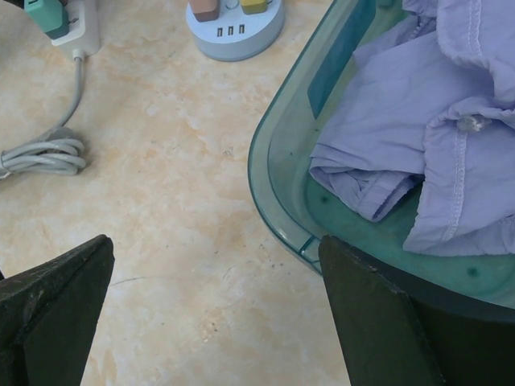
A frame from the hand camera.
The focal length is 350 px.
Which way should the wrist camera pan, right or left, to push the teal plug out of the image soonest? Right
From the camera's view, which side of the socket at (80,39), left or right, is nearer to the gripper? Right
